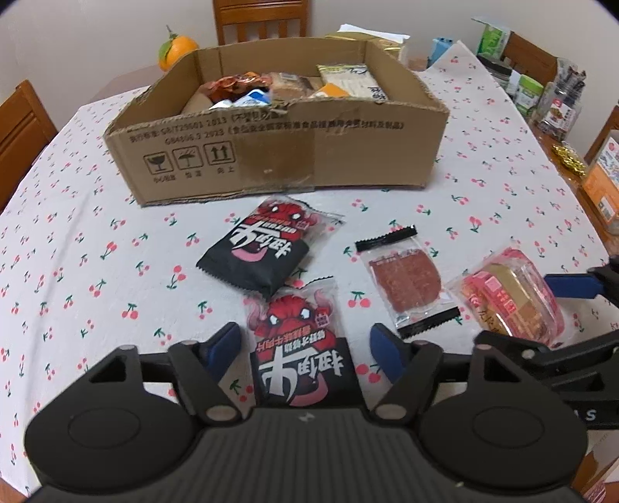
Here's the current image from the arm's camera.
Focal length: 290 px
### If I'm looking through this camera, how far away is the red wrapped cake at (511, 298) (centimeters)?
15 centimeters.

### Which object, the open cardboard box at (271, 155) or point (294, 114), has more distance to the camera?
The open cardboard box at (271, 155).

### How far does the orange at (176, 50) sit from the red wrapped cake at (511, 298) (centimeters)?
58 centimeters.

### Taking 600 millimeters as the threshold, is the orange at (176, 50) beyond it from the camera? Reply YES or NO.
NO.

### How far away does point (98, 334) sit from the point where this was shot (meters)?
0.15 meters.

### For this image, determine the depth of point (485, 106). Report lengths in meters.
0.35 meters.

